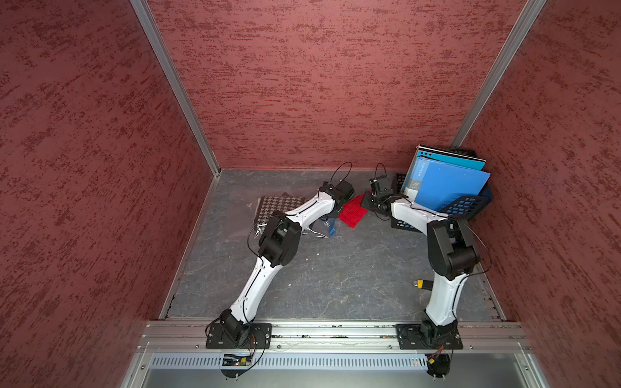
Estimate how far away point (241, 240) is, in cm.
97.6
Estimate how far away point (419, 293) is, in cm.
84.9
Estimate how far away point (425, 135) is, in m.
1.098
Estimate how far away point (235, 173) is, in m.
1.220
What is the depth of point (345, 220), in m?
1.023
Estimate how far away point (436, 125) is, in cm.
105.9
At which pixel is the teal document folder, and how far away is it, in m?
(423, 152), 0.876 m
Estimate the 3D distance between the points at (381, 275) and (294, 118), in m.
0.735
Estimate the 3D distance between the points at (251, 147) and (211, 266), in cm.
57.1
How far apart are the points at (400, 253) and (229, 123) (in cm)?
92.3
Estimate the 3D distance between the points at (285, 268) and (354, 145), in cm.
64.6
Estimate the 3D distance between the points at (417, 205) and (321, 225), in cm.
44.2
